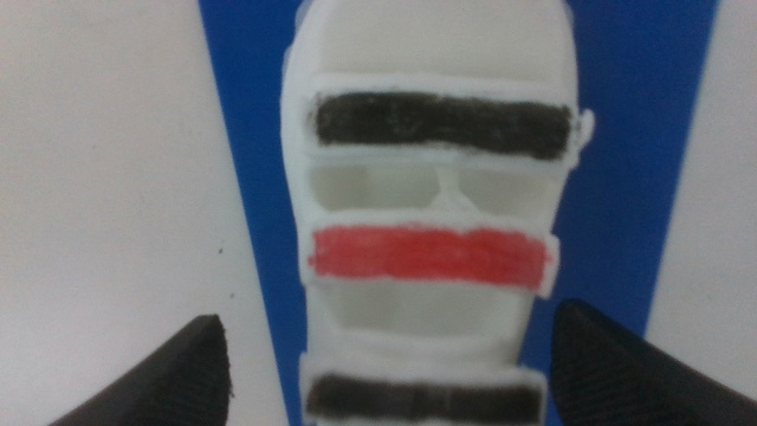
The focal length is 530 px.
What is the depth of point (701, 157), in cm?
11.7
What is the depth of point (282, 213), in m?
0.120
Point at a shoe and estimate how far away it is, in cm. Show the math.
Position in the image: (432, 256)
Opposite edges: (293, 212), (554, 212)
Size in the image = 554 - 293 = 261 px
Physical size ≈ 4.3 cm
Depth = focal length × physical size / size in the image = 530 × 4.3 / 261 = 8.7 cm
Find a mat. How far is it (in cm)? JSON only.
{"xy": [256, 178], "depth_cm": 11.6}
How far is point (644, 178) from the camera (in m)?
0.119
